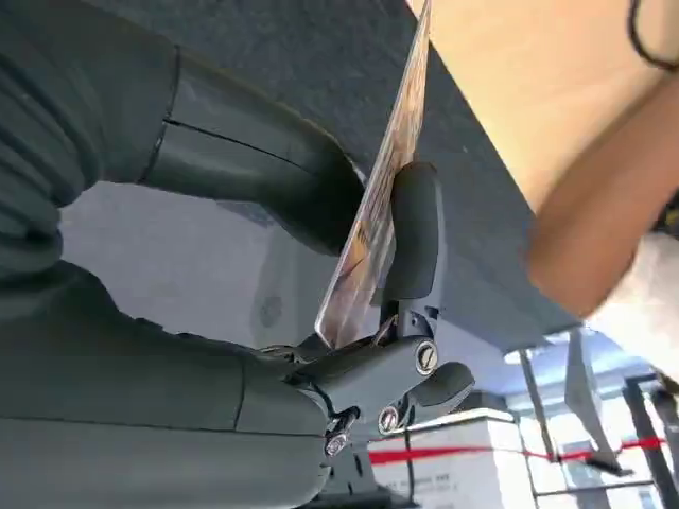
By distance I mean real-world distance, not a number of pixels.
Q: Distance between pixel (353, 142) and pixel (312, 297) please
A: about 54.6 centimetres
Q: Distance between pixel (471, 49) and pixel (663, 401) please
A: about 183.2 centimetres
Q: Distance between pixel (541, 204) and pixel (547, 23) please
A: about 21.6 centimetres
